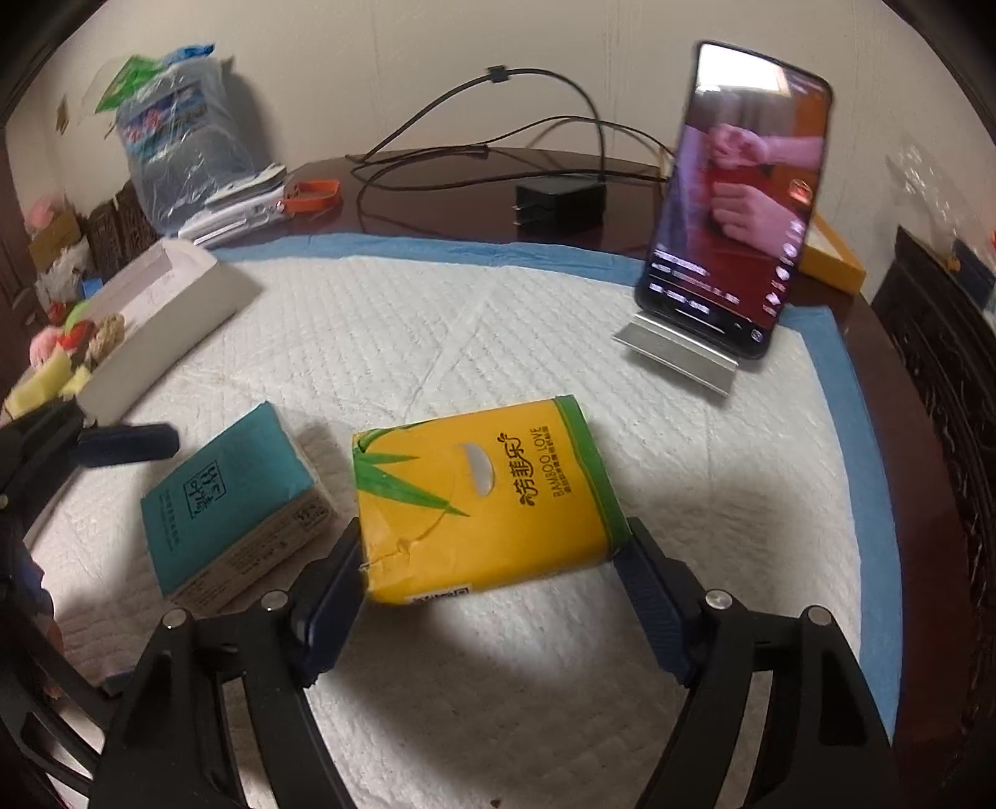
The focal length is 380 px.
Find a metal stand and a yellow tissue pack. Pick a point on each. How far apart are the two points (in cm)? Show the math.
Metal stand: pixel (678, 361), depth ≈ 15.4 cm
Yellow tissue pack: pixel (486, 498), depth ≈ 10.2 cm
Gap across the image ≈ 9.6 cm
Depth gap = 15.4 - 10.2 = 5.2 cm
Distance = √(gap across the image² + depth gap²) = √(9.6² + 5.2²) = 10.9 cm
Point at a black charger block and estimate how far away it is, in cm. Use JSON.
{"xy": [560, 199], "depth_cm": 23.1}
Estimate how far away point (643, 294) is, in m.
0.175
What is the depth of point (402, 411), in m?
0.158
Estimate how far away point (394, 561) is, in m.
0.092
